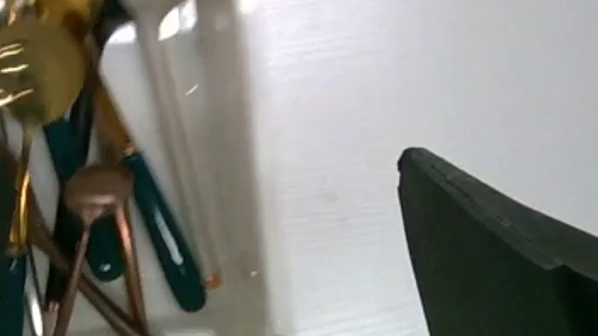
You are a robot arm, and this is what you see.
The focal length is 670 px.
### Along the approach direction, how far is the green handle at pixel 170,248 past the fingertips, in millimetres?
The green handle at pixel 170,248 is 55 mm ahead.

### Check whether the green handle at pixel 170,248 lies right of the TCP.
No.

